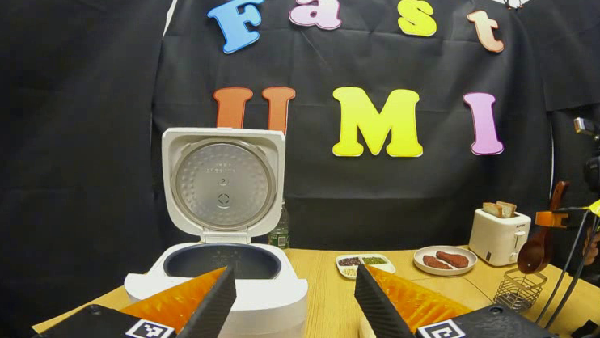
| depth reading for the white rice cooker at (264, 321) | 22.0cm. |
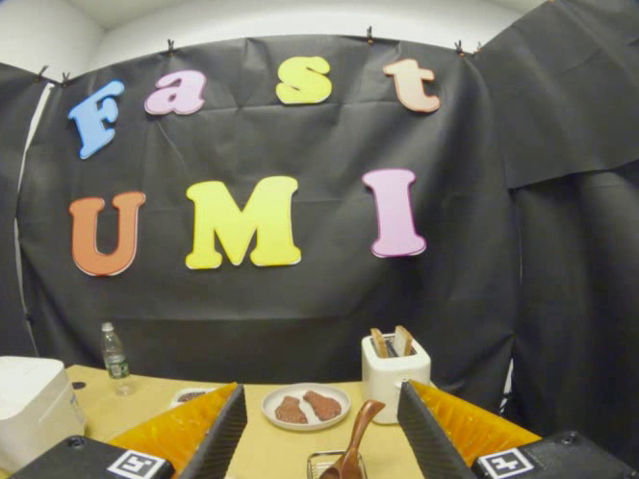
| depth reading for pixel (416, 239) | 93.1cm. |
